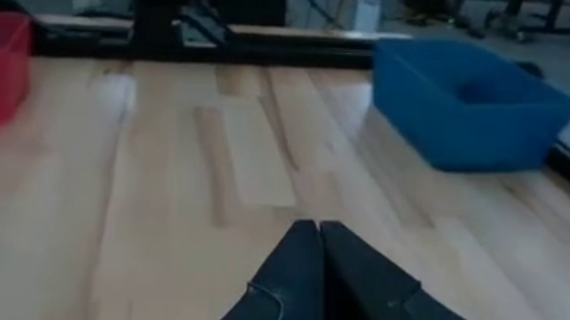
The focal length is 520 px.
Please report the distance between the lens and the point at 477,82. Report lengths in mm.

579 millimeters

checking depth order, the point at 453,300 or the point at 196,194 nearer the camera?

the point at 453,300

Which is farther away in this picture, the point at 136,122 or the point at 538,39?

the point at 538,39

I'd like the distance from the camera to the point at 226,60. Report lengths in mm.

630 millimeters

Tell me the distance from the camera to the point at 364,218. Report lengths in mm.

374 millimeters

